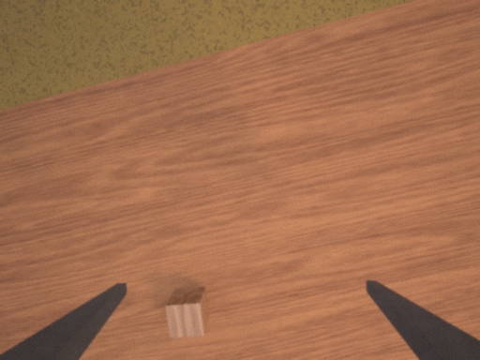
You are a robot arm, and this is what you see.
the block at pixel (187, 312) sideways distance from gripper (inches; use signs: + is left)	+1.3
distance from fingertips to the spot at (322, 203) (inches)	3.1
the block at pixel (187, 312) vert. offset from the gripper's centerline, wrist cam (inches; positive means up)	-1.4
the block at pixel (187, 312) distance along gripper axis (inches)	1.6
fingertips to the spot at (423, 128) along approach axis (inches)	2.2
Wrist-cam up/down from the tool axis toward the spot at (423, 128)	up
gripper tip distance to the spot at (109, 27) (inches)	6.4
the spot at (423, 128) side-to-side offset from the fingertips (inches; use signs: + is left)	-4.1
